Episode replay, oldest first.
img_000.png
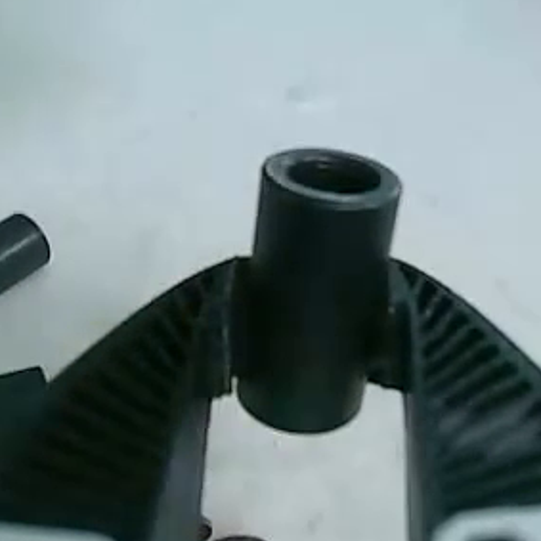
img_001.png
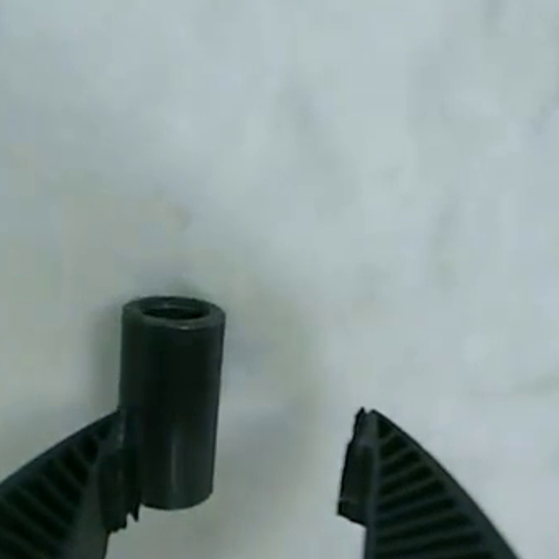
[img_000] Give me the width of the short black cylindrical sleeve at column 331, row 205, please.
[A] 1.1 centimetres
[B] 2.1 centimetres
B
